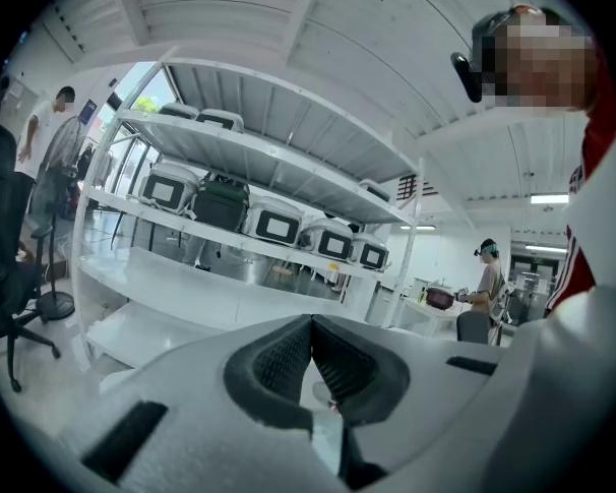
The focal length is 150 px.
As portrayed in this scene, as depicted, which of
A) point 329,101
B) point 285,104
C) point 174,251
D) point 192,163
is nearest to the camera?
point 285,104

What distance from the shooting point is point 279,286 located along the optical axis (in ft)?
8.706

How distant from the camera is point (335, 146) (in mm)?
1055

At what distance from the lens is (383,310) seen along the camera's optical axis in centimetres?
333.4

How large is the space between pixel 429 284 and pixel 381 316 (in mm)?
1308

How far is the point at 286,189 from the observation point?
1137 millimetres

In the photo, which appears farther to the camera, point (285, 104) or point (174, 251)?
point (174, 251)

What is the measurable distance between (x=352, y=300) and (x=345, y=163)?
4.293 ft

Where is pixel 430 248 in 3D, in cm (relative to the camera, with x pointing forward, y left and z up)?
(366.5, -348.4, -9.3)

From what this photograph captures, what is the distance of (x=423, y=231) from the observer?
394.0cm

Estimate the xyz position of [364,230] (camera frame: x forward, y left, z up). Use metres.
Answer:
(1.495, -0.576, 0.164)

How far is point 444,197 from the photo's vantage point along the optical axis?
6.892 feet

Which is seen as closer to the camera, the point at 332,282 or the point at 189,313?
the point at 189,313

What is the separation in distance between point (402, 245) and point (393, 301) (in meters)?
4.262

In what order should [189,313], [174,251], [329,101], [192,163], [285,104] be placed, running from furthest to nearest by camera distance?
[174,251] → [329,101] → [192,163] → [285,104] → [189,313]

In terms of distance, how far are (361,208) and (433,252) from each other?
403.3 cm

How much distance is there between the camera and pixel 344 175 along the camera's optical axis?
4.597ft

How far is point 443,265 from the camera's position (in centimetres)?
325.5

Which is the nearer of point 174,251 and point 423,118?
point 423,118

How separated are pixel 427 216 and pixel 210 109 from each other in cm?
458.0

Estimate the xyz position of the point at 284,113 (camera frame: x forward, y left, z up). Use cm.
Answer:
(81.9, 16.4, 90.0)

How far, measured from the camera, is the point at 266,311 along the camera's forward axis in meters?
0.843

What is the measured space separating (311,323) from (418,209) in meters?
1.219
